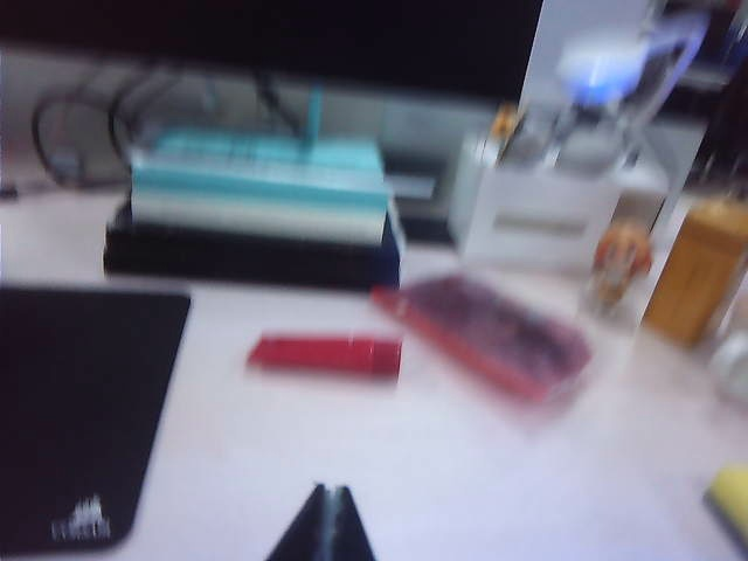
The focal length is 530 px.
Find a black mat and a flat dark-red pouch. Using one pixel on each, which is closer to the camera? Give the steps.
Black mat: pixel (76, 409), depth ≈ 36.6 cm
Flat dark-red pouch: pixel (491, 337), depth ≈ 47.3 cm
Depths: 36.6 < 47.3
Answer: black mat
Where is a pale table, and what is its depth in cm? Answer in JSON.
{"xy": [468, 469], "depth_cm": 37.3}
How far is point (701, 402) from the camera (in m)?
0.481
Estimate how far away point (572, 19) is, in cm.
78.1
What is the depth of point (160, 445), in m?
0.354
